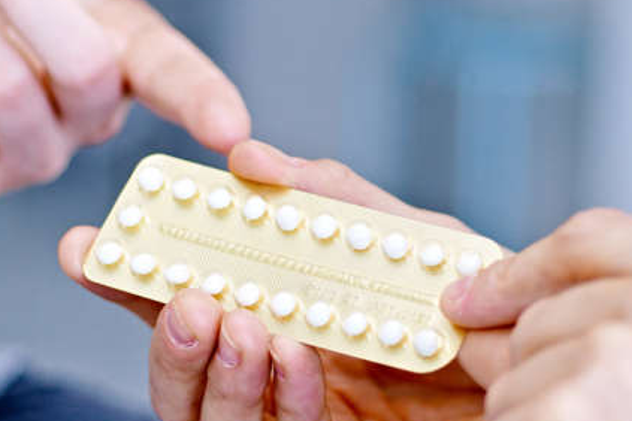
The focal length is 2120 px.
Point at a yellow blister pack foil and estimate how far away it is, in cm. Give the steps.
Location: (290, 260)
Edge pixels: (106, 218), (459, 329)
Size in pixels = √((459 − 106)² + (329 − 218)²) = 370 px
Actual size ≈ 9.3 cm
Depth = focal length × actual size / size in pixels = 2120 × 9.3 / 370 = 53.3 cm
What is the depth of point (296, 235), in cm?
53.8
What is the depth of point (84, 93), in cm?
57.6
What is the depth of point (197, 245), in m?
0.54
